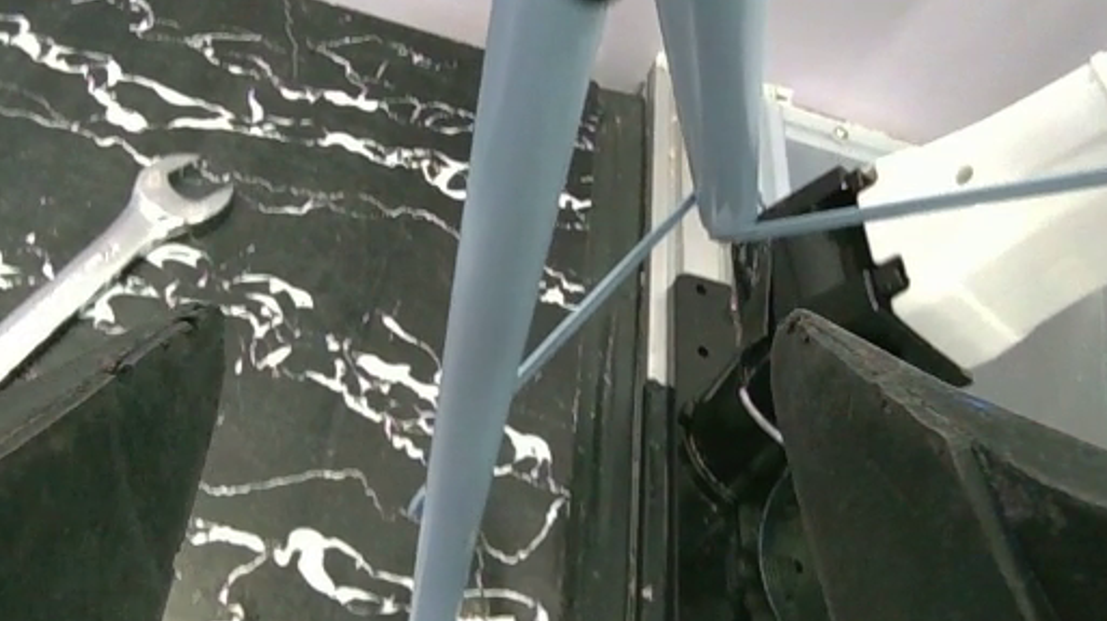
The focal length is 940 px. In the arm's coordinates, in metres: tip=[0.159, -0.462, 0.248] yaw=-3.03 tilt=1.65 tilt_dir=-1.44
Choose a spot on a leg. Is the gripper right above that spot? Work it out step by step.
Leg: pixel (542, 20)
Going straight down, the gripper lands at: (494, 328)
Offset right in the picture ~ -0.010 m (measured in the arm's xy plane; from this camera angle, the point appears right of the landing spot)
Offset up in the picture ~ 0.000 m
Picture right, in the arm's axes = (cos(yaw), sin(yaw)) = (cos(-3.03), sin(-3.03)) = (-0.994, -0.111)
Picture up, in the arm's axes = (-sin(yaw), cos(yaw)) = (0.111, -0.994)
Move = offset right * picture right + offset up * picture up = -0.010 * (-0.994, -0.111) + 0.000 * (0.111, -0.994) = (0.010, 0.001) m
New position = tip + move = (0.159, -0.462) + (0.010, 0.001) = (0.169, -0.461) m
Length of the move = sqrt(0.010**2 + 0.001**2) = 0.010 m
Lined up (within 0.02 m)? 0.010 < 0.02, so yes
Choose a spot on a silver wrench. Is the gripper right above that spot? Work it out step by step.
Silver wrench: pixel (160, 214)
Going straight down, the gripper lands at: (494, 328)
Offset right in the picture ~ -0.101 m
Offset up in the picture ~ 0.205 m
Picture right, in the arm's axes = (cos(yaw), sin(yaw)) = (cos(-3.03), sin(-3.03)) = (-0.994, -0.111)
Picture up, in the arm's axes = (-sin(yaw), cos(yaw)) = (0.111, -0.994)
Move = offset right * picture right + offset up * picture up = -0.101 * (-0.994, -0.111) + 0.205 * (0.111, -0.994) = (0.123, -0.193) m
New position = tip + move = (0.159, -0.462) + (0.123, -0.193) = (0.282, -0.655) m
Length of the move = sqrt(0.123**2 + (-0.193)**2) = 0.229 m
Lined up (within 0.02 m)? 0.229 >= 0.02, so no
